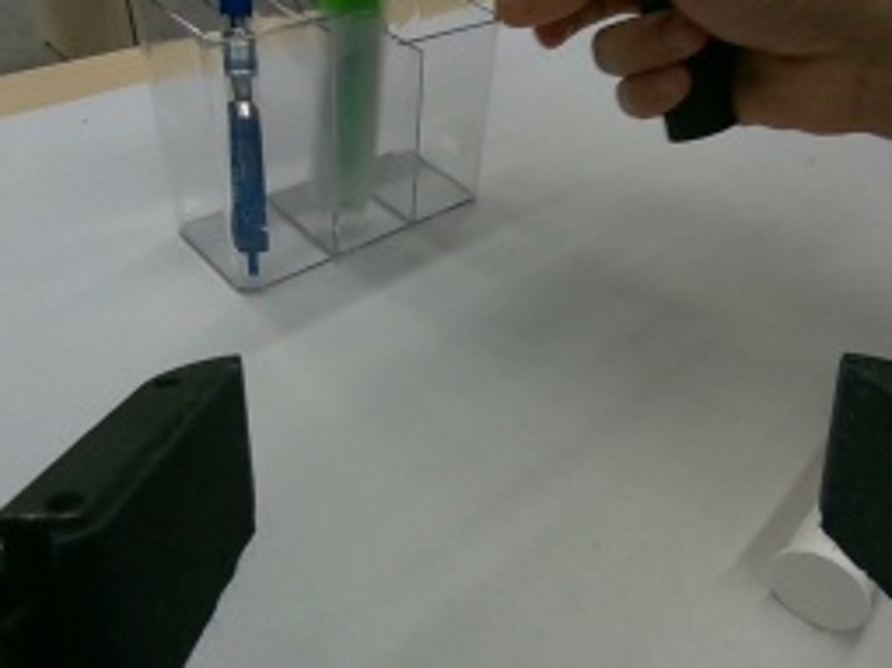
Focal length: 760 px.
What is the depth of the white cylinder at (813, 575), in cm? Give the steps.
Physical span ~ 2.9 cm
Edge pixels: (790, 544), (852, 628)
Span in pixels = sqrt((852 - 790)**2 + (628 - 544)**2) = 104 px
Distance = focal length * physical span / span in pixels = 760 * 2.9 / 104 = 21.2 cm
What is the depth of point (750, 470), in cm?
25.5
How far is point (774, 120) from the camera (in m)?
0.260
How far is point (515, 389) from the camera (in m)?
0.272
